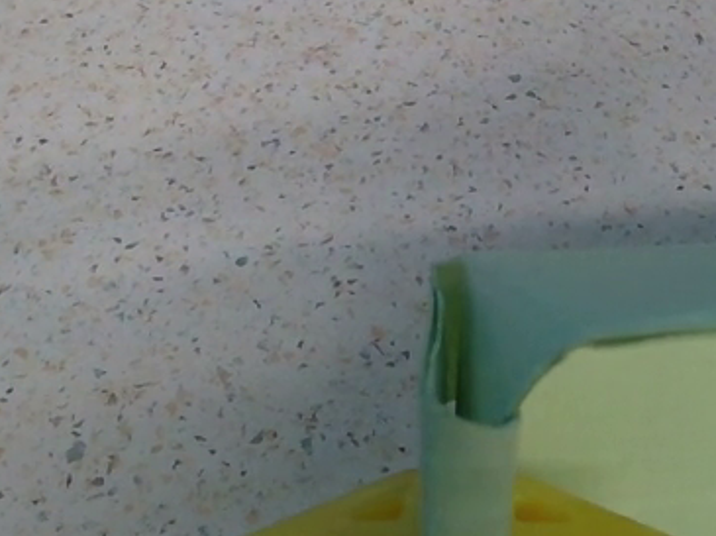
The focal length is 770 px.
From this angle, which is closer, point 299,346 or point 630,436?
point 630,436

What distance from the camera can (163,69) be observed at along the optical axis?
262 millimetres

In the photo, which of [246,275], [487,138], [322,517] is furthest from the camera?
[487,138]

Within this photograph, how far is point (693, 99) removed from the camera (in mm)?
242

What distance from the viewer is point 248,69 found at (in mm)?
260

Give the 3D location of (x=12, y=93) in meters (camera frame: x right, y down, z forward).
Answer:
(-0.111, -0.057, 0.259)

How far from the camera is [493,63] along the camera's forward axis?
256 millimetres

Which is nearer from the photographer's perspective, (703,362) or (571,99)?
(703,362)

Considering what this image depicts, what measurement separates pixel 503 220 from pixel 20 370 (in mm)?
134

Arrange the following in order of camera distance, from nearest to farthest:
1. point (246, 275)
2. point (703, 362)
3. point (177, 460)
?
point (703, 362) < point (177, 460) < point (246, 275)

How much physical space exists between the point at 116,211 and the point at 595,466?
0.538ft

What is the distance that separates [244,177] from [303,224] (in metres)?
0.026

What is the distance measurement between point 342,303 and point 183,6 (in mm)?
138

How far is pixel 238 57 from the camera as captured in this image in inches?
10.37

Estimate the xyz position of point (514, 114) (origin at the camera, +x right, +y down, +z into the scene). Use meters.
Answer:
(0.051, -0.050, 0.243)

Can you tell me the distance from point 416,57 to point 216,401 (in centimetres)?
13.4

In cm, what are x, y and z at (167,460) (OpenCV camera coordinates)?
(-4.4, 4.5, 18.9)

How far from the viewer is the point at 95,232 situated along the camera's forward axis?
226mm

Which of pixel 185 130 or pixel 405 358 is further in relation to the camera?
pixel 185 130

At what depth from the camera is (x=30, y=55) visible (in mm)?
268

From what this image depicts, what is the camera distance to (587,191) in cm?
22.4

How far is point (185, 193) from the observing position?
23.2cm

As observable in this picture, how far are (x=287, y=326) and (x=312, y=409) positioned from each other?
2.4 cm
